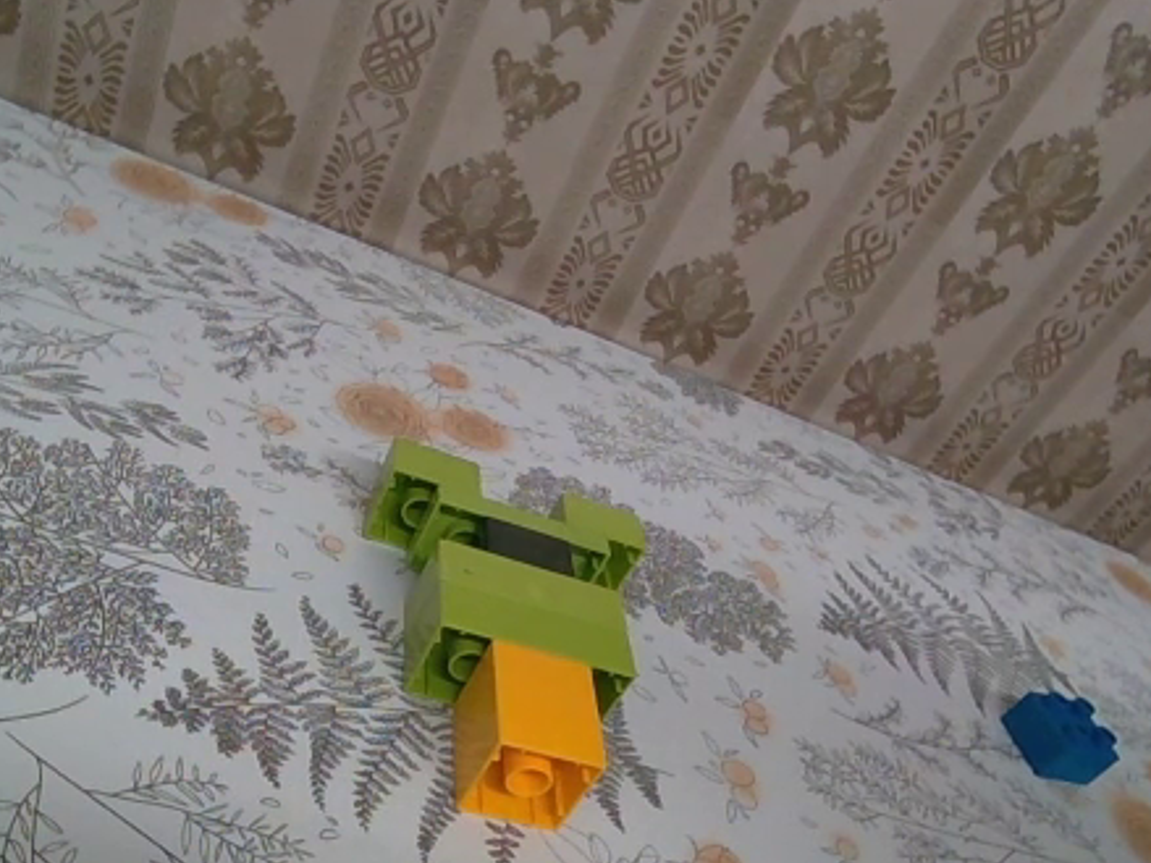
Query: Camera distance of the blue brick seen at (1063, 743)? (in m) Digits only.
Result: 0.416
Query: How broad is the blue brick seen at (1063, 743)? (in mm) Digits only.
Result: 33
